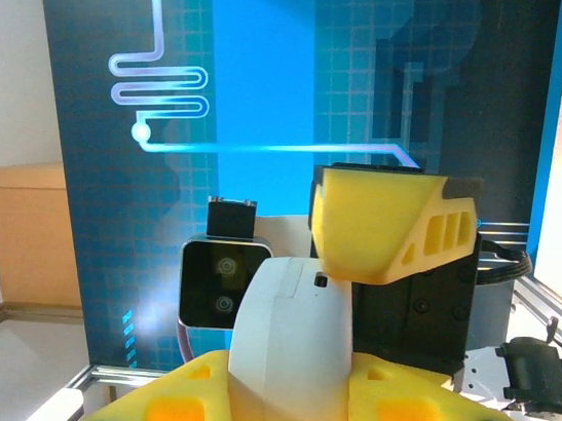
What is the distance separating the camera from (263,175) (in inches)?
31.84

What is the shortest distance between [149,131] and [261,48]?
0.279 meters

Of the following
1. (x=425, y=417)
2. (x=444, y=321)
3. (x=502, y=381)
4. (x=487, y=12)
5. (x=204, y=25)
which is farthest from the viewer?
(x=204, y=25)

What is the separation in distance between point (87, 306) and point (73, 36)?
590mm

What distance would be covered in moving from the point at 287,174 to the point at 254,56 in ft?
0.750

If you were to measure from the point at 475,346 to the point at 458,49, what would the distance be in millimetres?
581

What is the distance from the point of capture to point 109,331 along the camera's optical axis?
0.952m

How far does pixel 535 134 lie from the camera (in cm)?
72.8

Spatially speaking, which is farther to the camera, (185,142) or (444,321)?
(185,142)

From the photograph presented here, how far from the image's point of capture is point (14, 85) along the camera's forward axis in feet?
5.974

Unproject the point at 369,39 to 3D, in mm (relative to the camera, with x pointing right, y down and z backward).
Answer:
(160, -310, -737)

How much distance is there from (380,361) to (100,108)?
880mm

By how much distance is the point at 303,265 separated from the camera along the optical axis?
0.338 feet

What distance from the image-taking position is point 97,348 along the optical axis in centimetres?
97.0

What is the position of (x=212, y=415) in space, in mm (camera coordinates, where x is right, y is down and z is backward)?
(-11, 34, -65)

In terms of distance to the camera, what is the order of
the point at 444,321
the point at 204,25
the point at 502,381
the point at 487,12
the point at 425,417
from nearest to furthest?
the point at 425,417, the point at 444,321, the point at 502,381, the point at 487,12, the point at 204,25

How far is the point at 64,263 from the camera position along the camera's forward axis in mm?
1842

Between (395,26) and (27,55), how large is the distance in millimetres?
1791

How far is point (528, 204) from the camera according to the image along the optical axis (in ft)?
2.461

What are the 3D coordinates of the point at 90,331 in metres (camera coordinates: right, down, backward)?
(-0.459, 0.292, -0.960)

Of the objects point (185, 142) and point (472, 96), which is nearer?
point (472, 96)

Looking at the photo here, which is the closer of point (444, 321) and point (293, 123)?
point (444, 321)

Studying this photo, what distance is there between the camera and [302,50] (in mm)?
757
